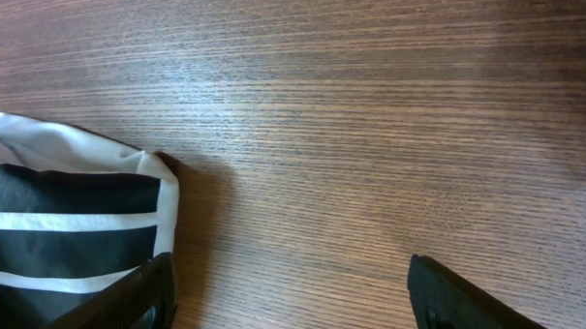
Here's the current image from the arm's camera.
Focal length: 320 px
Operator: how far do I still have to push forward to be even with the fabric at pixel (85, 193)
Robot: 55 mm ahead.
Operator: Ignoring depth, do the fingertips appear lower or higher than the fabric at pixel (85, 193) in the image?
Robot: The fingertips are lower in the image.
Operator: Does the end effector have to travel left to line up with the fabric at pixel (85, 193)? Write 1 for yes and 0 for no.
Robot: 1
